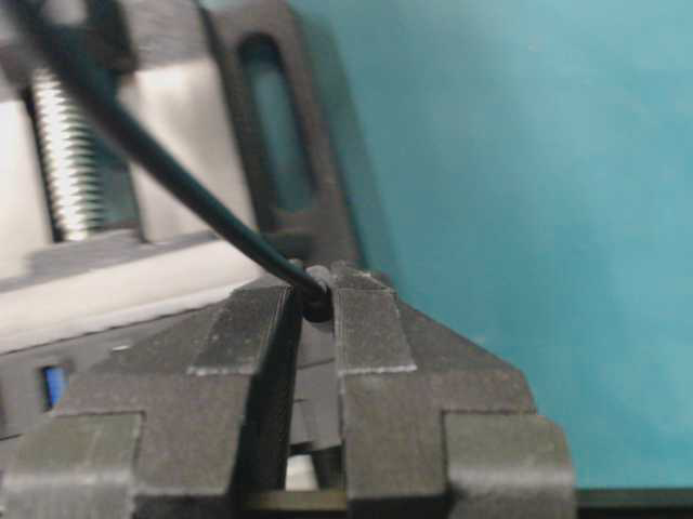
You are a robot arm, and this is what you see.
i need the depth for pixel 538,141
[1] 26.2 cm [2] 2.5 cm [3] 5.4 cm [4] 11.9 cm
1

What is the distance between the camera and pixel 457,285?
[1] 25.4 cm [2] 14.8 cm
1

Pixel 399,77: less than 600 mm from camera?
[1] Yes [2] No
1

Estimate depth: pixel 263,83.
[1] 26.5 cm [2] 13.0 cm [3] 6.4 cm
1

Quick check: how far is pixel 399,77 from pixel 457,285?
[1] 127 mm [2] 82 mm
2

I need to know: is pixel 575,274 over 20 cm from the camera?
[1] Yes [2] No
1

